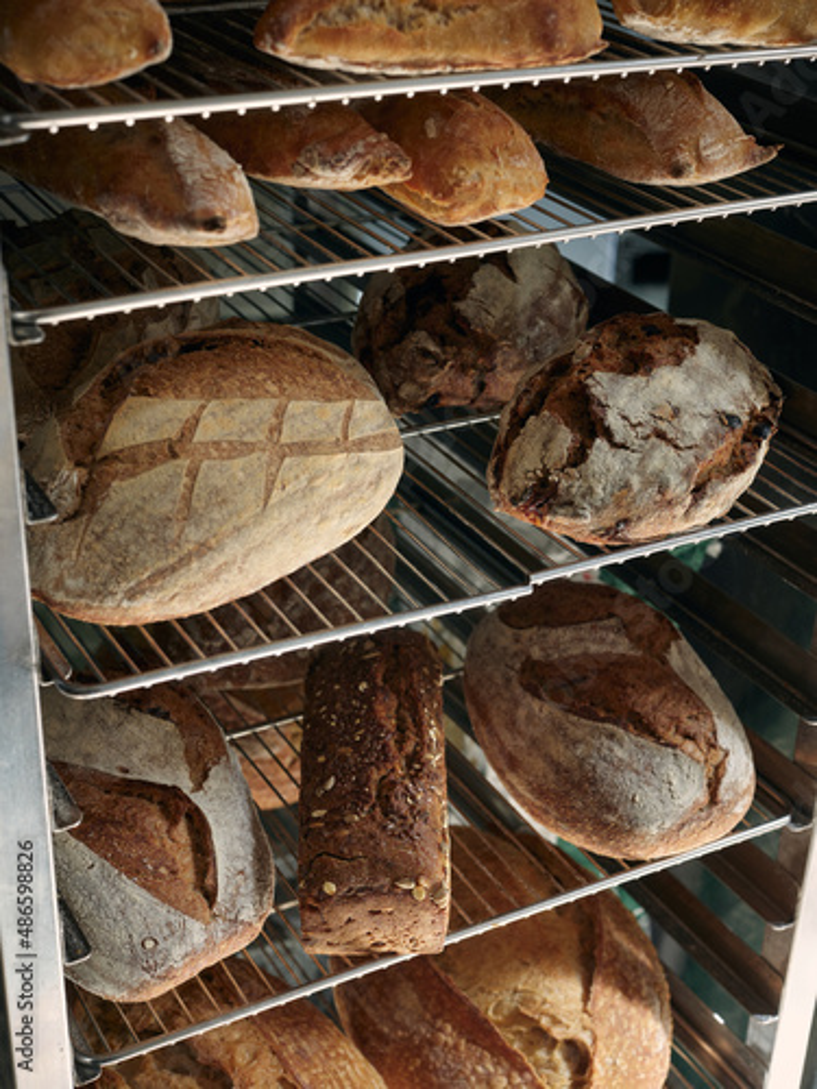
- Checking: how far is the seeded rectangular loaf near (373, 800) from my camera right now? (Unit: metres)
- about 1.30 m
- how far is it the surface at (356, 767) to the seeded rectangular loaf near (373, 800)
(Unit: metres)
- about 0.03 m
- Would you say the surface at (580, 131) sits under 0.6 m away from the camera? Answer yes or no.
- no
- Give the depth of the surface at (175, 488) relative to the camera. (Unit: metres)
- about 1.15 m
